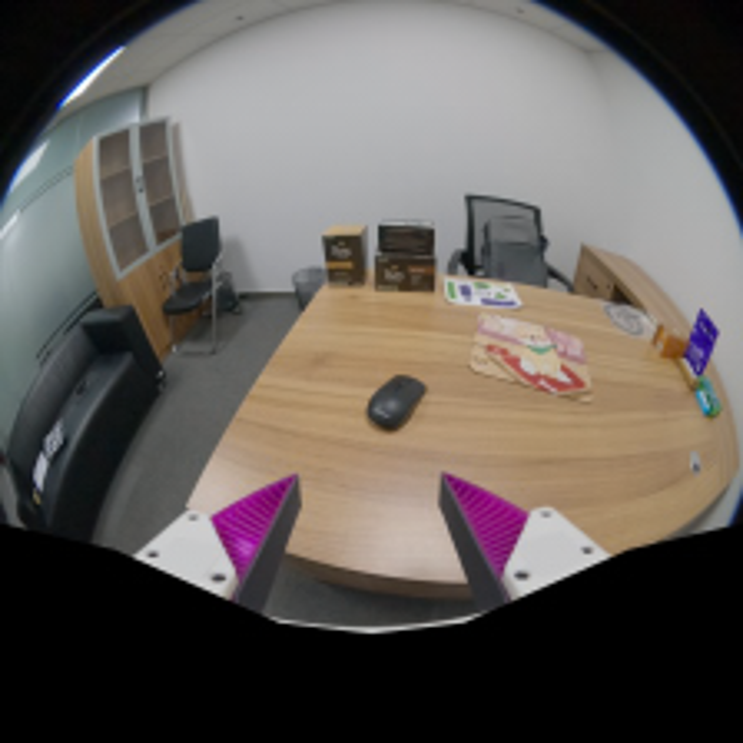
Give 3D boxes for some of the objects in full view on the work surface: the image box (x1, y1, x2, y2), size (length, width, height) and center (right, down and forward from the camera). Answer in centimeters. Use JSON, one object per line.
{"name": "black computer mouse", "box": [368, 375, 425, 431], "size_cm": [9.5, 5.5, 3.2], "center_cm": [3.8, 4.5, 43.0]}

